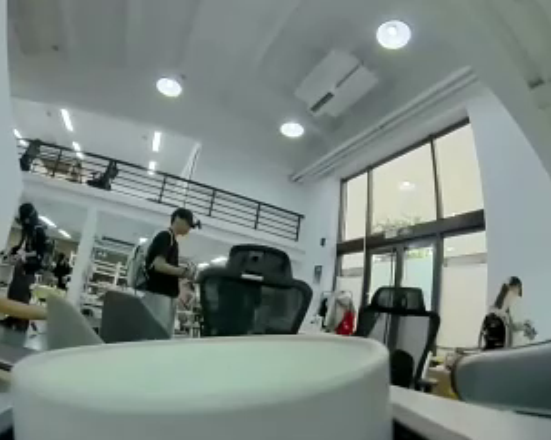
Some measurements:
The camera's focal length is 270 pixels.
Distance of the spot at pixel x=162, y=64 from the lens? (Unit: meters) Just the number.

5.25

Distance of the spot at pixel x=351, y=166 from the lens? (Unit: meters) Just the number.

6.51

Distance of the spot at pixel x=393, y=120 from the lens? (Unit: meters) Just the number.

5.15

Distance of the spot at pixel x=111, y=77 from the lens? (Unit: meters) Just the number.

5.23

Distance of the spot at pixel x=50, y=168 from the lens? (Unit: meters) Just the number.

4.98

